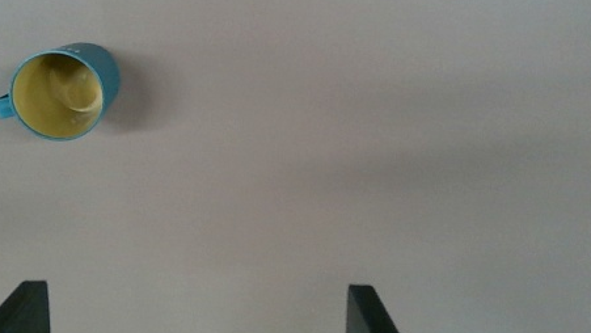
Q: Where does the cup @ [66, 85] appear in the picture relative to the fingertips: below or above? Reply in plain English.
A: In the picture, the cup @ [66, 85] is above the fingertips.
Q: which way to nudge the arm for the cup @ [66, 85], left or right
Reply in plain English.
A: Measured against the claw, the cup @ [66, 85] lies left.
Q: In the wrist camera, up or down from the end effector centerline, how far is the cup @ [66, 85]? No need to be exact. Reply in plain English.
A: In the gripper frame, the vertical correction needed to align with the cup @ [66, 85] is 4 cm up.
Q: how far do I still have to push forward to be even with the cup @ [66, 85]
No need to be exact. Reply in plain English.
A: The cup @ [66, 85] lies ahead of the gripper tips, along the gripper axis, by 37 cm.
